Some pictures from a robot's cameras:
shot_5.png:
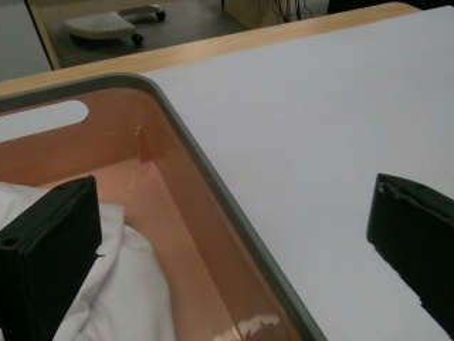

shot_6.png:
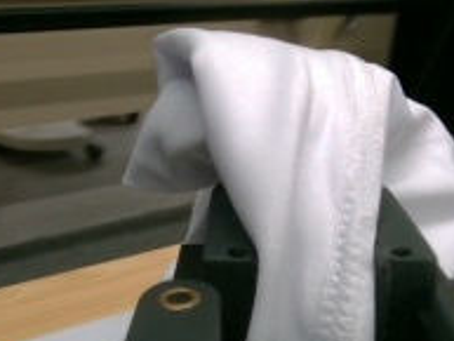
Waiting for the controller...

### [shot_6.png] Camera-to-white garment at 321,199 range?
I'd say 0.087 m.

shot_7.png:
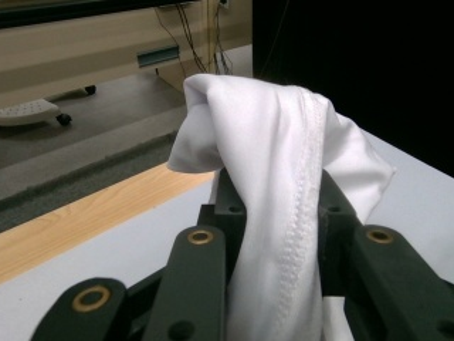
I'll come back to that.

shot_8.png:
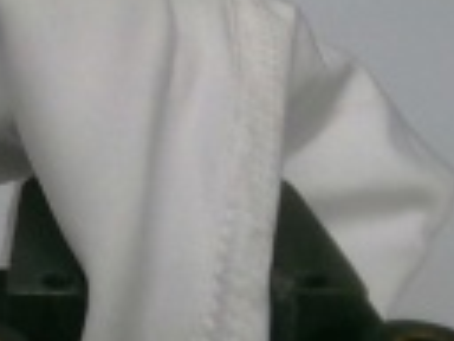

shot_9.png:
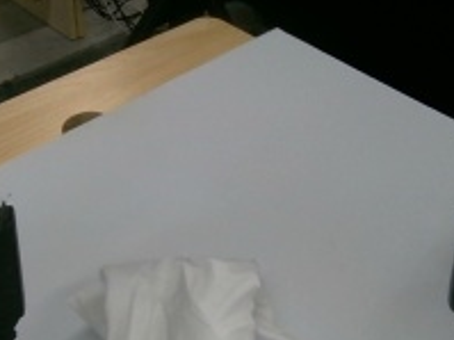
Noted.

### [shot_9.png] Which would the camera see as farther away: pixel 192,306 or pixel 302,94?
Probably pixel 302,94.

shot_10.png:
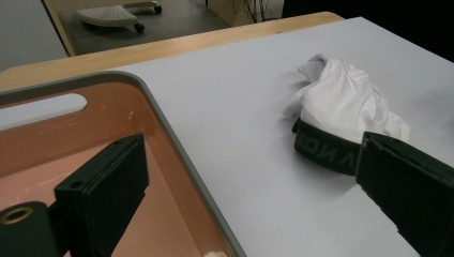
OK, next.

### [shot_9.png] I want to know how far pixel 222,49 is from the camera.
That's 0.573 m.

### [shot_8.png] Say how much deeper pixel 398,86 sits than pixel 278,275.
Close to 0.265 m.

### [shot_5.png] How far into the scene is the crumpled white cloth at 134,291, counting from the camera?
It's roughly 0.182 m from the lens.

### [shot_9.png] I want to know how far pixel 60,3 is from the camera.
It's about 1.614 m away.

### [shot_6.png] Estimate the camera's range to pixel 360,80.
I'd say 0.101 m.

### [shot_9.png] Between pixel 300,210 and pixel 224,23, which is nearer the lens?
It looks like pixel 300,210 is nearer.

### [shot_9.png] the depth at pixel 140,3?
1.802 m.

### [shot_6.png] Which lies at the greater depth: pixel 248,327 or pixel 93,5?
It's pixel 93,5.

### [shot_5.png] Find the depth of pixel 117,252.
The camera is 0.192 m from pixel 117,252.

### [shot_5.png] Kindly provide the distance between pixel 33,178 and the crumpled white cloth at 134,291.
It's about 0.154 m.

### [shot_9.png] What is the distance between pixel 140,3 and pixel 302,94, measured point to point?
My estimate is 1.469 m.

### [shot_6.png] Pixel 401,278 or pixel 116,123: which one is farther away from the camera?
Pixel 116,123, by depth.

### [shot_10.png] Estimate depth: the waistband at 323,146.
Roughly 0.245 m.

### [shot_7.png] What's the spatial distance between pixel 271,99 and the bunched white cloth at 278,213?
Just about 0.036 m.

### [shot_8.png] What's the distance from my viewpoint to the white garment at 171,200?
Estimated at 0.089 m.

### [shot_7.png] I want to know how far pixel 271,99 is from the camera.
Maybe 0.096 m.

